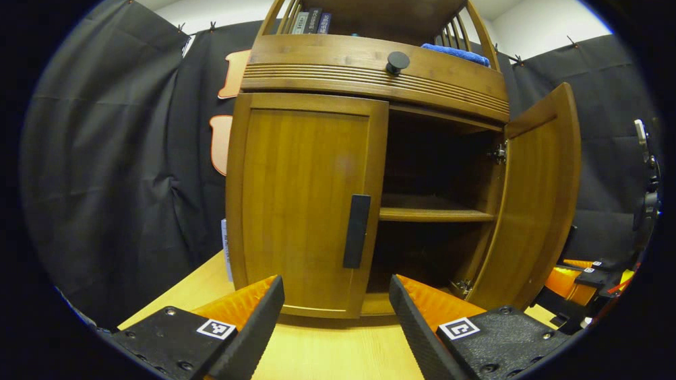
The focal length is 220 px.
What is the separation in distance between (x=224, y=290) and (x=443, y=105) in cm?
75.8

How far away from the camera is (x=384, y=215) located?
1.203 ft

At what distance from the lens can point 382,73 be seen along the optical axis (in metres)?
0.314

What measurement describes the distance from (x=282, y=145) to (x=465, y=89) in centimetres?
35.8

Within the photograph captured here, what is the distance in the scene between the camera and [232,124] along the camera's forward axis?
31.8 centimetres

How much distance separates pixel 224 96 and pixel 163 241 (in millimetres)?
813

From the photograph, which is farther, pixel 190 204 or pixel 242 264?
pixel 190 204

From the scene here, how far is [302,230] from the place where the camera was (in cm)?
35.7

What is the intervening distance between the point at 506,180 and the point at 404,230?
17.90 inches

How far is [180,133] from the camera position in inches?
30.74

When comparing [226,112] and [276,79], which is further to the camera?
[226,112]

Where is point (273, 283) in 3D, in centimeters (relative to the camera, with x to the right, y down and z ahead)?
(-4.4, 7.5, 13.3)

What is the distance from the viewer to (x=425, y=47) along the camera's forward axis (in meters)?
0.341

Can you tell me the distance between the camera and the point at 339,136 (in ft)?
1.086

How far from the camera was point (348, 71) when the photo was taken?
0.313 metres

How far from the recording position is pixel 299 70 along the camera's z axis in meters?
0.311

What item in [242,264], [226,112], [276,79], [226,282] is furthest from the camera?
[226,112]

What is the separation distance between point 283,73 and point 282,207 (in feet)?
0.855

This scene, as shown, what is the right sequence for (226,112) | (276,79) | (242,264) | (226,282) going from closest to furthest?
(276,79)
(242,264)
(226,282)
(226,112)

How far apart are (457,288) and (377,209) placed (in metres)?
0.365

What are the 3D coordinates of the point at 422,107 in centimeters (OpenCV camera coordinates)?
(15.0, -16.3, 33.4)

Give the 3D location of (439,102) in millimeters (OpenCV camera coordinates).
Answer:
(179, -170, 318)
